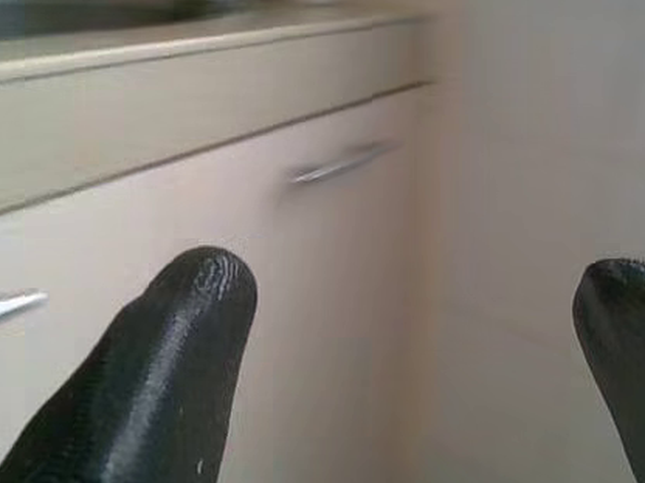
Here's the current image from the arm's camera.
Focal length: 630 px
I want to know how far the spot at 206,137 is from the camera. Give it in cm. 49.8 centimetres
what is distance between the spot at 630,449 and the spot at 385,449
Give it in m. 0.849 metres
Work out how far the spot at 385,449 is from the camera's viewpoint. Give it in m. 0.888 metres
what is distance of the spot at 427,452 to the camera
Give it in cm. 93.5 centimetres
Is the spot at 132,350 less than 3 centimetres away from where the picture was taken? no
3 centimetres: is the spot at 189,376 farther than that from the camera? yes
